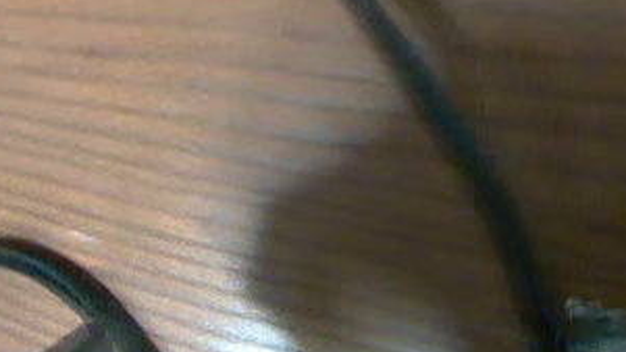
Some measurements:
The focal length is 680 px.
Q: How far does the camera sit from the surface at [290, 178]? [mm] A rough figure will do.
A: 114 mm
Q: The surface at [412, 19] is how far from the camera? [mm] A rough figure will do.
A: 103 mm
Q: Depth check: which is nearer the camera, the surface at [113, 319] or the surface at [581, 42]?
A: the surface at [581, 42]
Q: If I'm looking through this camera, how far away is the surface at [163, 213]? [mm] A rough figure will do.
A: 125 mm
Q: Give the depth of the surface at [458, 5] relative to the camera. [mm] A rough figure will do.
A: 100 mm
